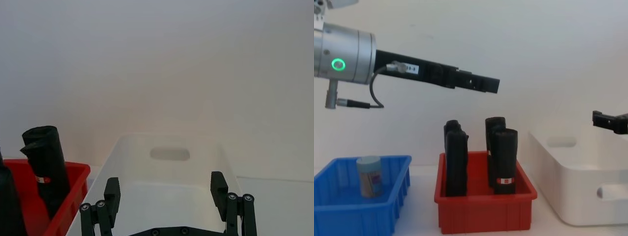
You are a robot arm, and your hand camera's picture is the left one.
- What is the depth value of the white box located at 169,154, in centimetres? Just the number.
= 44.7
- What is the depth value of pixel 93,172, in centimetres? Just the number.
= 51.2
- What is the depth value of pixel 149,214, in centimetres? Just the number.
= 39.6
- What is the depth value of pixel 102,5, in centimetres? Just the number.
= 38.5
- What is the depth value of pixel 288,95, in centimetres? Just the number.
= 41.1
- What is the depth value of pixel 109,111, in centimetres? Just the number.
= 46.9
